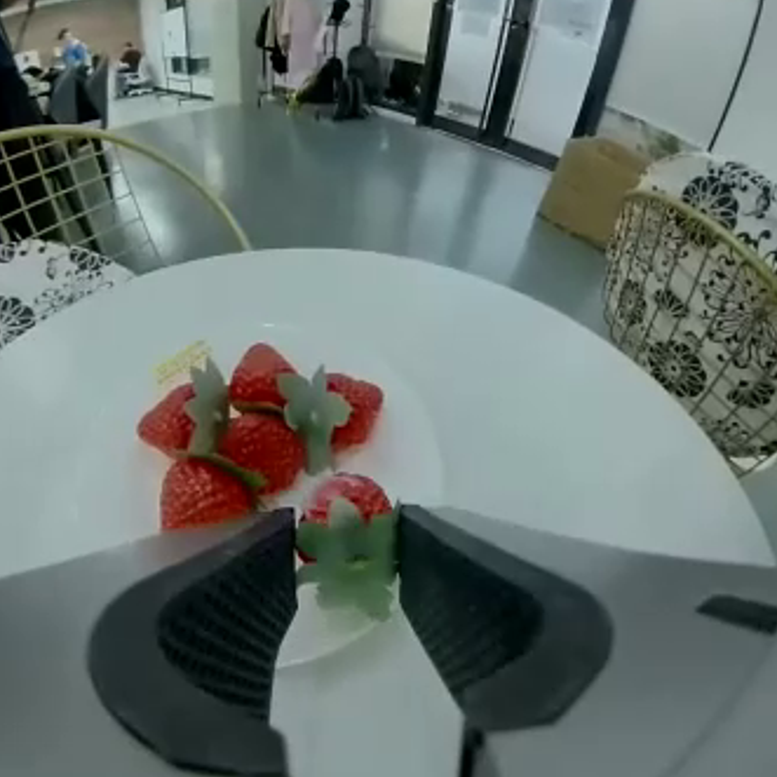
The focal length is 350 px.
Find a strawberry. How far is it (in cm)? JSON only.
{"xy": [365, 397], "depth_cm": 14.9}
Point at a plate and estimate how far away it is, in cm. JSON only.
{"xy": [118, 475], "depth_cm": 12.8}
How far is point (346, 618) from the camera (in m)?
0.101
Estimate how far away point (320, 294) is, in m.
0.235
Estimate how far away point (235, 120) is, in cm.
325.7
